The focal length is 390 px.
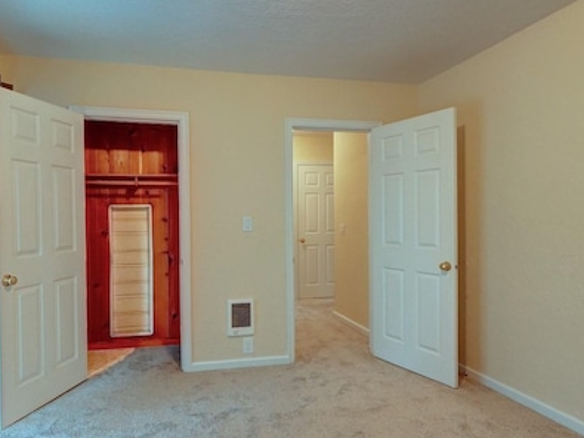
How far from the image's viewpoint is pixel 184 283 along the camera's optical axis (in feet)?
9.72

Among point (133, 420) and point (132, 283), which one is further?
point (132, 283)

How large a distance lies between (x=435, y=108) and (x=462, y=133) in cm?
39

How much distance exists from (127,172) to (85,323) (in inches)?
58.6

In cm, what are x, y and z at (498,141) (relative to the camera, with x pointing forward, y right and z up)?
(287, 137, 52)

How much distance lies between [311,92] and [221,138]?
869mm

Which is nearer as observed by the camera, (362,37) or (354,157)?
(362,37)

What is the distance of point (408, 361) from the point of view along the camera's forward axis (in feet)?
10.4

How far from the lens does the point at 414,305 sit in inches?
122

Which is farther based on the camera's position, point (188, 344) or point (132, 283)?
point (132, 283)

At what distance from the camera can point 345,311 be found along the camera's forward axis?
14.8ft

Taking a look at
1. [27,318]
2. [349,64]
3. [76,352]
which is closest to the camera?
[27,318]

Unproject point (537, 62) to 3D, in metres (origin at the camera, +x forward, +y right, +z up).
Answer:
(2.59, 1.45, 0.94)

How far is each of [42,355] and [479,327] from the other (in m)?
3.03

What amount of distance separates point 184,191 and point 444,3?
6.64 feet

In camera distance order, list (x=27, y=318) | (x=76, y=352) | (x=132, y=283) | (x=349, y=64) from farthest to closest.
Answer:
(x=132, y=283) > (x=349, y=64) > (x=76, y=352) > (x=27, y=318)

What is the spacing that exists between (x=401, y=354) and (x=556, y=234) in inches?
54.5

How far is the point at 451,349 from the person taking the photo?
114 inches

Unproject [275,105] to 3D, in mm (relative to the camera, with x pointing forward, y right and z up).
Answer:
(3230, -156, 923)

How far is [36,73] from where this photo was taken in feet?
8.61

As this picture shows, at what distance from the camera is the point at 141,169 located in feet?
11.8

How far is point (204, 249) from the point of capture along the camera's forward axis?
3031 mm

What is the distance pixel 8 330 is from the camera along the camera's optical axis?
2.04m
